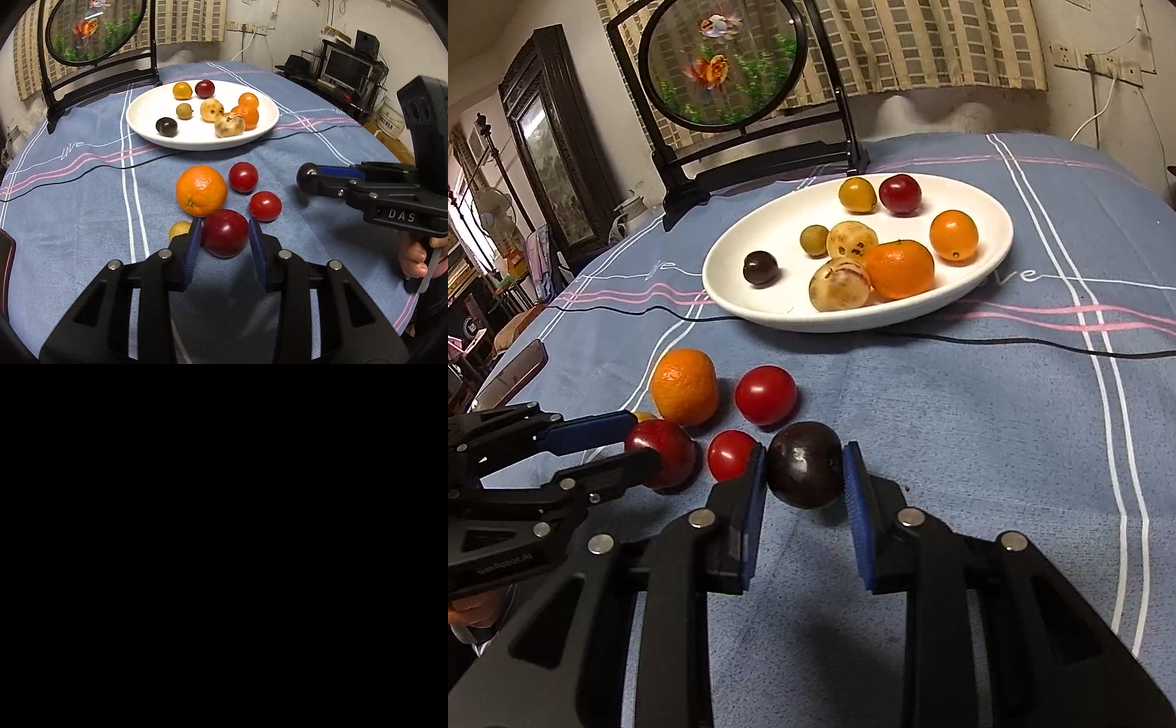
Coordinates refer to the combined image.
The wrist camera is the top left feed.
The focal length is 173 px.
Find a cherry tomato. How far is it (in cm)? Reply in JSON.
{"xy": [265, 205], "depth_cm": 14.6}
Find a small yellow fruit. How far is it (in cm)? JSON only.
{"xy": [179, 228], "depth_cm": 12.6}
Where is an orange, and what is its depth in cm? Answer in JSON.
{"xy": [201, 190], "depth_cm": 13.5}
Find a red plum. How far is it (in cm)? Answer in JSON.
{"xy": [224, 233], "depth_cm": 11.6}
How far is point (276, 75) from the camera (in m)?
0.513
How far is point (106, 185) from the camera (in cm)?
16.8
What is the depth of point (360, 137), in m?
0.290
